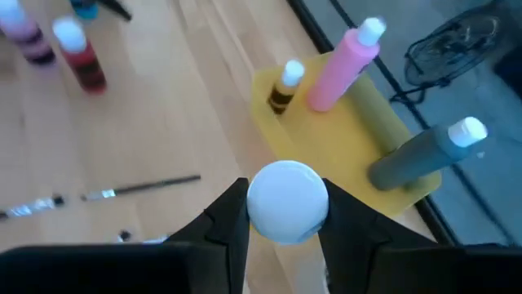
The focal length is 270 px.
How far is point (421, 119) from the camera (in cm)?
173.3
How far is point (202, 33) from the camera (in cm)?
46.6
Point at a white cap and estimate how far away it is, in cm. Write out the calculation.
Location: (287, 194)
Opposite edges: (287, 161), (287, 243)
Size in pixels = 243 - 161 = 82 px
Actual size ≈ 2.7 cm
Depth = focal length × actual size / size in pixels = 270 × 2.7 / 82 = 8.9 cm
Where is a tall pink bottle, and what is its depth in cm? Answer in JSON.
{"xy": [356, 51], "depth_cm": 33.3}
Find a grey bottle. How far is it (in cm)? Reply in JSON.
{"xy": [439, 147], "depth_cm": 30.1}
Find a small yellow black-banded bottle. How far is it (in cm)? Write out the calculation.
Location: (285, 86)
Opposite edges: (276, 81), (295, 91)
Size in pixels = √((295 - 276)² + (91 - 81)²) = 21 px
Actual size ≈ 3.0 cm
Depth = focal length × actual size / size in pixels = 270 × 3.0 / 21 = 38.6 cm
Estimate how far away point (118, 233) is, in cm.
30.3
